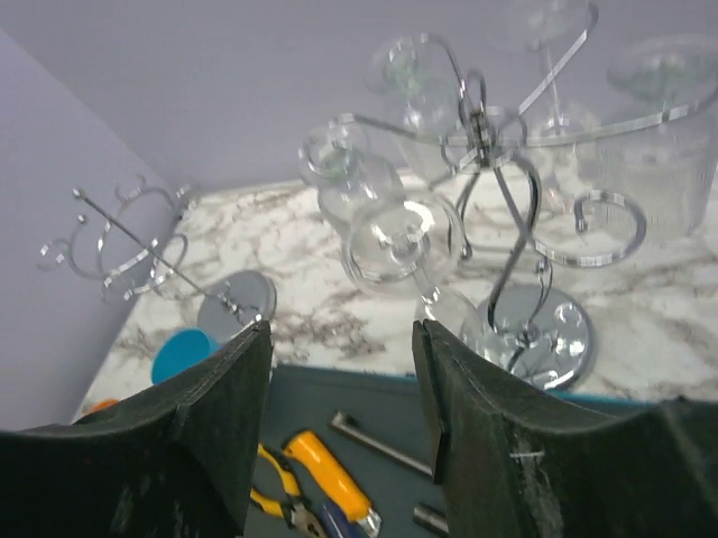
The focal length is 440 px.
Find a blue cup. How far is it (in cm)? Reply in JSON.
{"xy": [191, 346], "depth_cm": 54.5}
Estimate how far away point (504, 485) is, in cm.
6.2
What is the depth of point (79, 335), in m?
0.824
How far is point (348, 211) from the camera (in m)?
0.336
